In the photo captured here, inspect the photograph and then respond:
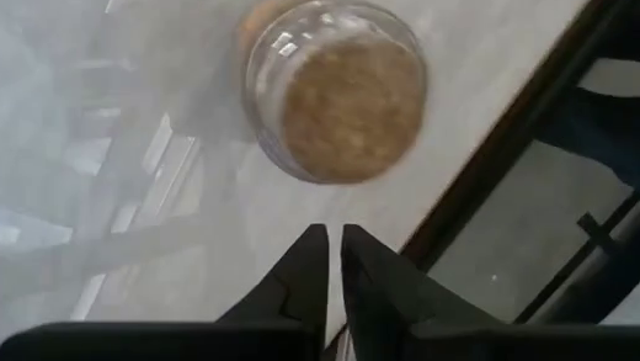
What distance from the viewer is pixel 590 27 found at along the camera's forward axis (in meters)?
0.146

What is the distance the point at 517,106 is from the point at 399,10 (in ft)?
0.203

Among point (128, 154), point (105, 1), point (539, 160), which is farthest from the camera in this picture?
point (539, 160)

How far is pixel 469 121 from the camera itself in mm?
153

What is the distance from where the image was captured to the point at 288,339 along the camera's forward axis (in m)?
0.035

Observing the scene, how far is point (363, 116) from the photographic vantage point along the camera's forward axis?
0.248 ft

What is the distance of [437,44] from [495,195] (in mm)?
75

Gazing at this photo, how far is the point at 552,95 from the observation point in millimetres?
154

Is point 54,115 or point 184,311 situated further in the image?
point 184,311

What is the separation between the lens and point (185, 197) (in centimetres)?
13.8

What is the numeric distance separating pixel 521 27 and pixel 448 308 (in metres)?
0.117

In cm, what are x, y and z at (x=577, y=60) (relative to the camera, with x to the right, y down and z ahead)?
(9.6, -4.5, 15.1)

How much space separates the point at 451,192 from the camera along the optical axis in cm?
16.5

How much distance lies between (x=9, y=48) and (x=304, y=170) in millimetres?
92

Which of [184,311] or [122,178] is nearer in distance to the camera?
[122,178]

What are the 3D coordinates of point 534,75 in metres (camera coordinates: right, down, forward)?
(0.079, -0.039, 0.150)

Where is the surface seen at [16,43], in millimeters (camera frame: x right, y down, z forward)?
(-83, -37, 103)

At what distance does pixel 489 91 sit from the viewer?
5.87 inches

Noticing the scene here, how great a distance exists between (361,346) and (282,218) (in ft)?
0.251

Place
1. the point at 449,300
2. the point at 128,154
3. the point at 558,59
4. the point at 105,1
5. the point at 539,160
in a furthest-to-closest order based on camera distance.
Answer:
the point at 539,160 > the point at 558,59 > the point at 128,154 > the point at 105,1 > the point at 449,300

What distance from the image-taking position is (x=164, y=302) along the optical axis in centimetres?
15.5

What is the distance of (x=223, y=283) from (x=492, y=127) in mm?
123

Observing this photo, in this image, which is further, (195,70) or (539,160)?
(539,160)
